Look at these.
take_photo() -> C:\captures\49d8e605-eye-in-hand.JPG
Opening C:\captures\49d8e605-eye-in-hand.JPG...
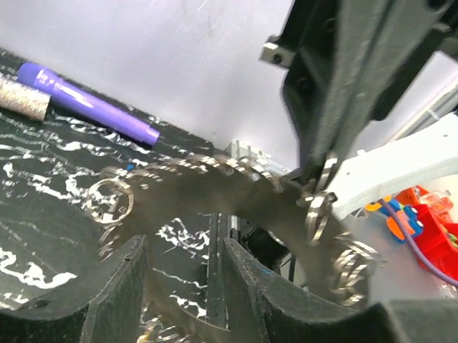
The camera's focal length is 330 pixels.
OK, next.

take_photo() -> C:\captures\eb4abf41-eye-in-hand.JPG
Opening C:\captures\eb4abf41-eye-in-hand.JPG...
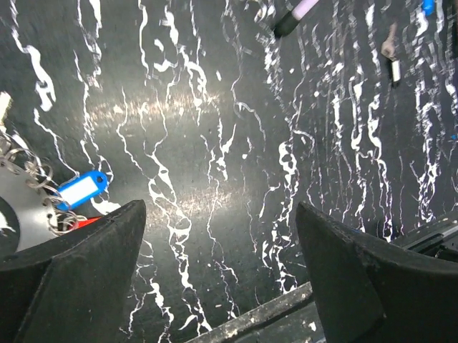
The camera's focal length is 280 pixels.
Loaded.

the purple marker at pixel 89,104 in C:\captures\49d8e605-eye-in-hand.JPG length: 0.234 metres
